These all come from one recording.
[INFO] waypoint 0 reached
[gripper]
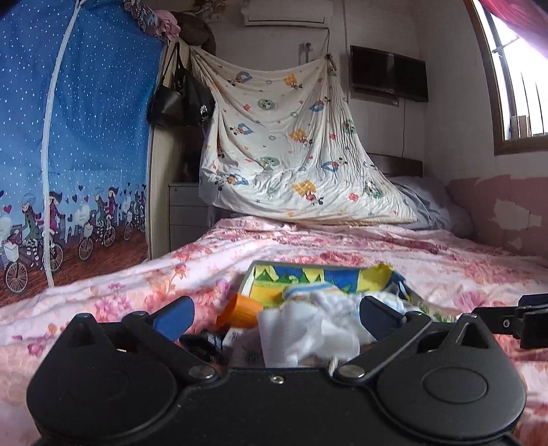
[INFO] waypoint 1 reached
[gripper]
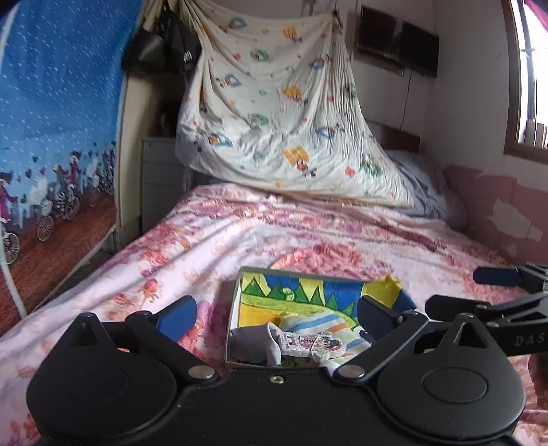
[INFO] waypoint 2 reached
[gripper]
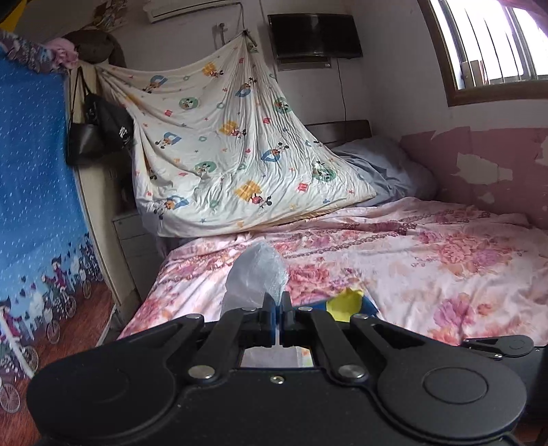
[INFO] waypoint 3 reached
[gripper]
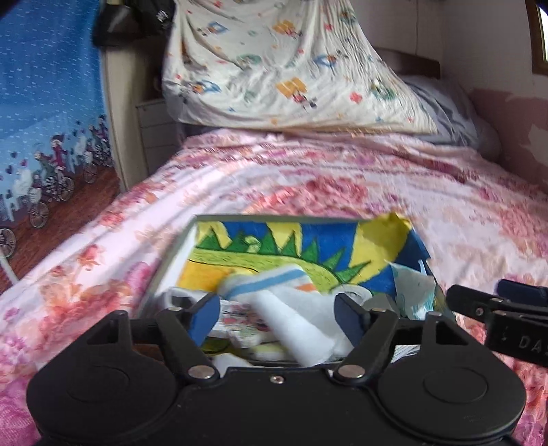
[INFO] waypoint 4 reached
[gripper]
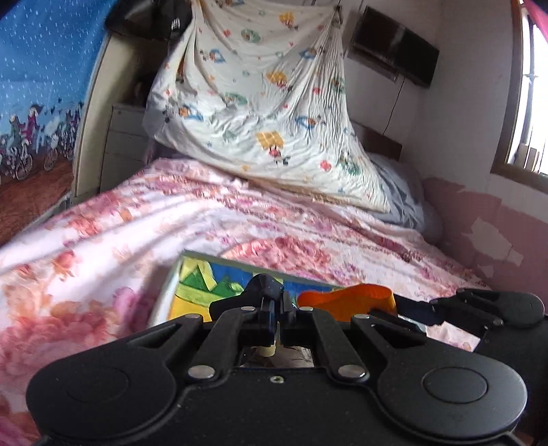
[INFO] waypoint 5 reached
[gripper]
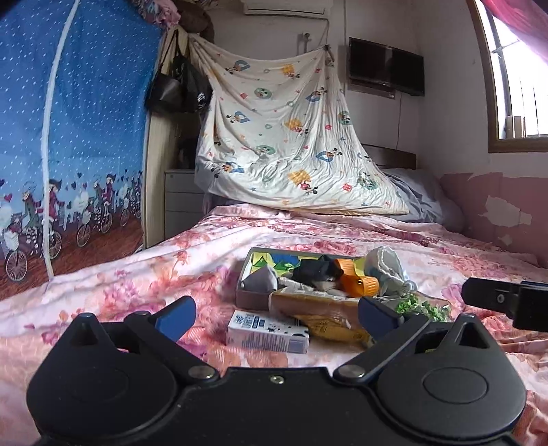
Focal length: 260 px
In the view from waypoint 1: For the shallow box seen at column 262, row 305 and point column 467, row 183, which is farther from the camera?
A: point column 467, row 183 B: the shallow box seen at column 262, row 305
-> A
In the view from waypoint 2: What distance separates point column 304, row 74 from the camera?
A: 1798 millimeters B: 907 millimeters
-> A
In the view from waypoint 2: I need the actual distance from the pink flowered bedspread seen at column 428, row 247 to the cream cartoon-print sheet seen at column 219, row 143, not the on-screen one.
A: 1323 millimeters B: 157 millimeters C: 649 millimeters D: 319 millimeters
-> A
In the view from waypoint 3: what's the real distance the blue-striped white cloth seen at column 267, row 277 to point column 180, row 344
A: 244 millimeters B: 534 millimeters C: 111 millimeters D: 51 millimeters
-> A
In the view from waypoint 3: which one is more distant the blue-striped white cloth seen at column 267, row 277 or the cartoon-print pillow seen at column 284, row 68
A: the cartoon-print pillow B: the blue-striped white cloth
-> A
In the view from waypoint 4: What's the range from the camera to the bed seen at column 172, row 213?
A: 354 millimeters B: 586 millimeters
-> B
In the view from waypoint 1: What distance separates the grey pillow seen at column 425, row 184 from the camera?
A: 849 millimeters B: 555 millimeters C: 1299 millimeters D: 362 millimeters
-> C
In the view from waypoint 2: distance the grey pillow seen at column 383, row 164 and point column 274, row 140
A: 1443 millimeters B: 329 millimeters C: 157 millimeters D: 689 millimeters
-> D
